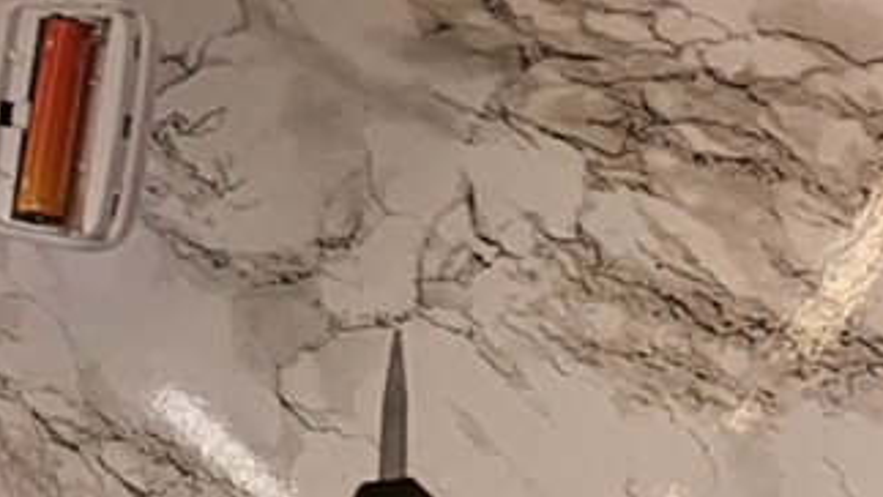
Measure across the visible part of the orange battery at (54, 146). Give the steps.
Actual size: about 4.3 cm
Opposite edges: (43, 223), (73, 20)
Size in the image = sqrt((73 - 43)^2 + (223 - 20)^2) = 205 px
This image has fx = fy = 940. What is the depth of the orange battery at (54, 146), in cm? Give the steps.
Depth = focal length * actual size / size in the image = 940 * 4.3 / 205 = 19.7 cm
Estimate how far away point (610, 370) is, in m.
0.276
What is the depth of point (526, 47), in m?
0.318
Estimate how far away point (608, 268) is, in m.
0.285
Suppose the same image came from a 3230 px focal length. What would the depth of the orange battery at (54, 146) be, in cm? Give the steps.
Depth = focal length * actual size / size in the image = 3230 * 4.3 / 205 = 67.8 cm
